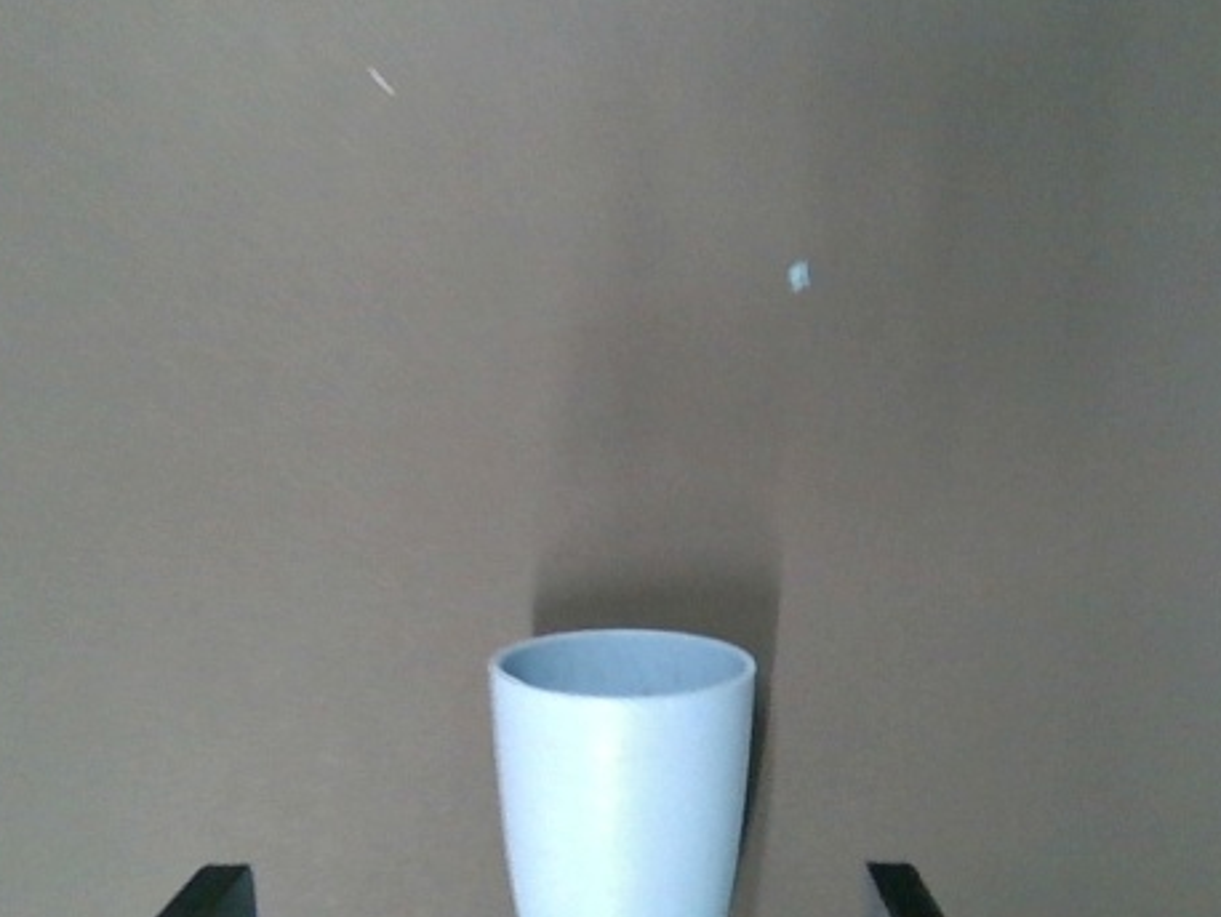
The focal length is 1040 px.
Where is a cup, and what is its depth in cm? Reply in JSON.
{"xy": [619, 726], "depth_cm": 27.1}
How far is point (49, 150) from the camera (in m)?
0.329
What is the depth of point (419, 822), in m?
0.343
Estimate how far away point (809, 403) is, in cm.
34.7
